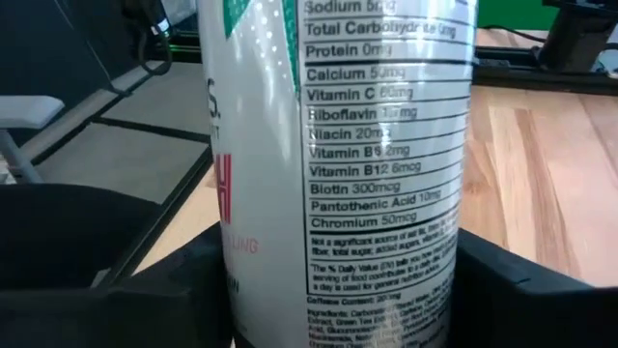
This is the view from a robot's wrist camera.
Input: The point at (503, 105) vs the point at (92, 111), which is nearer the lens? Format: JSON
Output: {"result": "point at (503, 105)"}
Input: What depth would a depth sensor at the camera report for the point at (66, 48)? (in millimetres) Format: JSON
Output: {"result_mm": 1918}
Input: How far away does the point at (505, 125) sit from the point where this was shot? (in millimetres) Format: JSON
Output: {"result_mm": 335}
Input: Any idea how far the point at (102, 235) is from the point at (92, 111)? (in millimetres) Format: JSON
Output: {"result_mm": 2185}
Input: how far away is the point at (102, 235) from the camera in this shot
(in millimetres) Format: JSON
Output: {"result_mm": 270}
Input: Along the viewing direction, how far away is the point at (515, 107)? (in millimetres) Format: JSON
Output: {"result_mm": 356}
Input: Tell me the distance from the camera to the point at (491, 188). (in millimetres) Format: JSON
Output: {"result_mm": 276}
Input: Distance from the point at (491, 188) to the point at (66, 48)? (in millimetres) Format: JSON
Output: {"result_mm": 2457}
